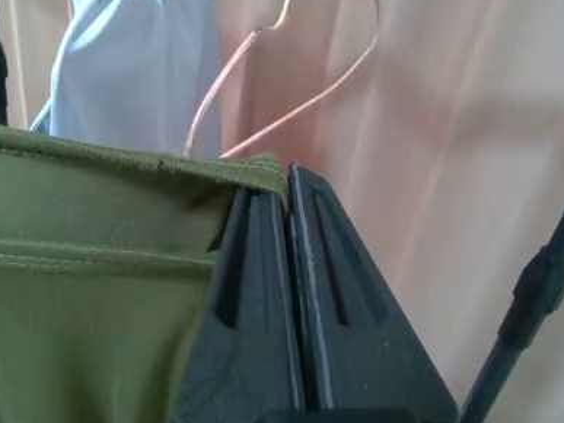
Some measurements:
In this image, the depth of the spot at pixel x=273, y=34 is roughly 69 centimetres.
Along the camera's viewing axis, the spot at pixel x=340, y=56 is 67 centimetres out.
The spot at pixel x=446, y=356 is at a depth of 85 centimetres.
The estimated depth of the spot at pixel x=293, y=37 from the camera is 68 centimetres.
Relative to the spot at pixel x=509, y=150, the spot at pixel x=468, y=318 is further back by 14 centimetres.
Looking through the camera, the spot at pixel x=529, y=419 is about 85 centimetres away.
